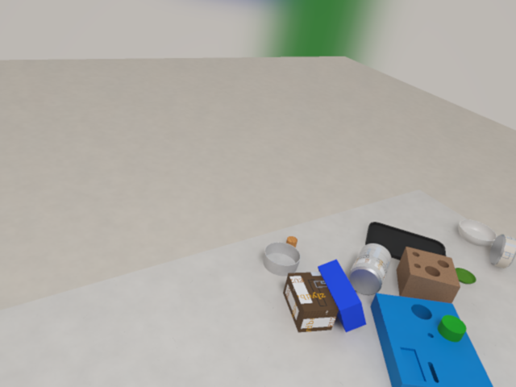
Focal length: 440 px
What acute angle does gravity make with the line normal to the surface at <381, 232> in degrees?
0
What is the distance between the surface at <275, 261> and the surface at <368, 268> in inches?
8
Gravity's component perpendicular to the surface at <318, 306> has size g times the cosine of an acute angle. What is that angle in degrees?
2
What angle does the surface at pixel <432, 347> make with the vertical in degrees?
90
